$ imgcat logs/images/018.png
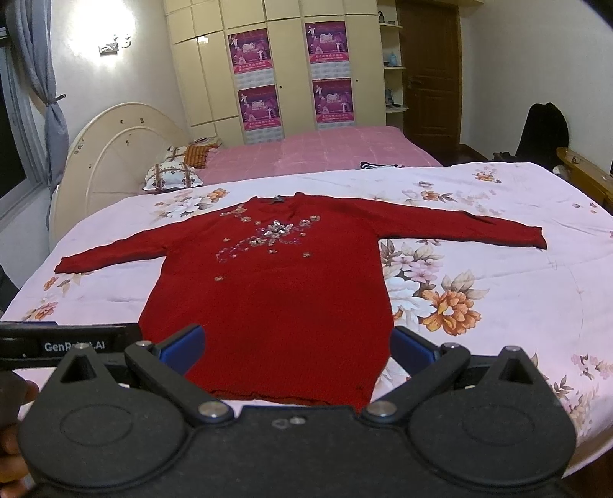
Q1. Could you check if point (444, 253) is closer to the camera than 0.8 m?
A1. Yes.

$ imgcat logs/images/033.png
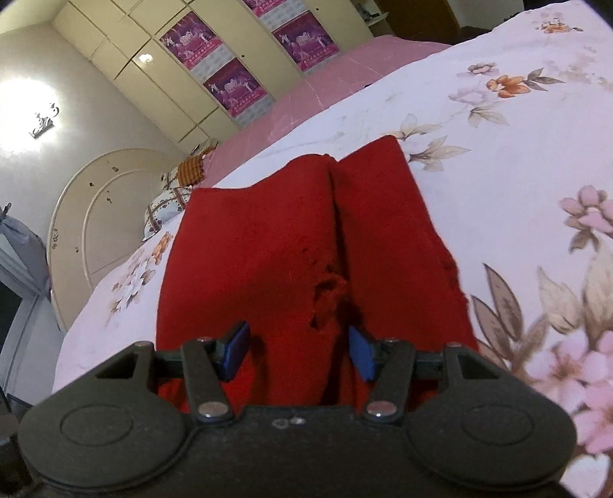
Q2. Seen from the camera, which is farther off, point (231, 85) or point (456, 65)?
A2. point (231, 85)

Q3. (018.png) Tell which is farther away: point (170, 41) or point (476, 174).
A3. point (170, 41)

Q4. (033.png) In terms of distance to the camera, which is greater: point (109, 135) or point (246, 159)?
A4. point (109, 135)

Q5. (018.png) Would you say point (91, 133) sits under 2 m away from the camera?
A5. Yes.

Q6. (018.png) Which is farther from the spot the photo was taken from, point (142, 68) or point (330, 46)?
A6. point (330, 46)

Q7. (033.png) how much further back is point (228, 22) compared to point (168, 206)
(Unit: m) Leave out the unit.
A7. 0.29

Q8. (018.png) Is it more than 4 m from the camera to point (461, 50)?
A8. No.

